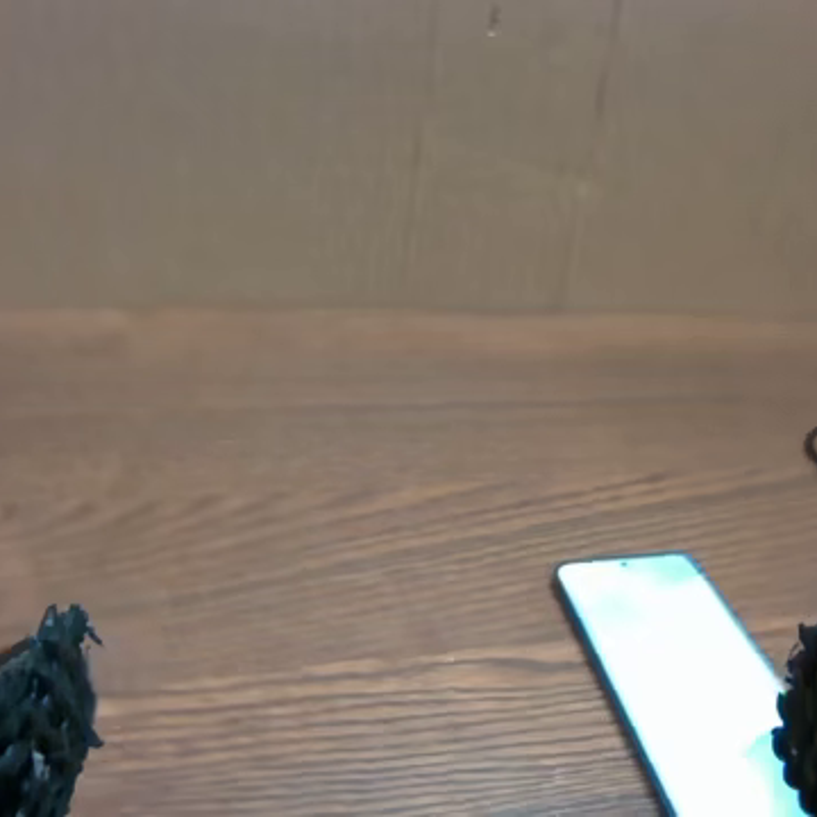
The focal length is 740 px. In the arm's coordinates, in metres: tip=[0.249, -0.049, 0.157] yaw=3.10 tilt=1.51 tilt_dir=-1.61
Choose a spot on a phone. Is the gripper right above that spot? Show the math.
Phone: pixel (686, 677)
Going straight down, the gripper lands: below the picture
Offset right in the picture ~ 0.118 m
Offset up in the picture ~ 0.148 m
Picture right, in the arm's axes = (cos(yaw), sin(yaw)) = (cos(3.10), sin(3.10)) = (-0.999, 0.042)
Picture up, in the arm's axes = (-sin(yaw), cos(yaw)) = (-0.042, -0.999)
Move = offset right * picture right + offset up * picture up = 0.118 * (-0.999, 0.042) + 0.148 * (-0.042, -0.999) = (-0.124, -0.143) m
Target = tip + move = (0.249, -0.049) + (-0.124, -0.143) = (0.125, -0.192) m
Length of the move = sqrt((-0.124)**2 + (-0.143)**2) = 0.189 m
Lined up (within 0.02 m)? 0.189 >= 0.02, so no
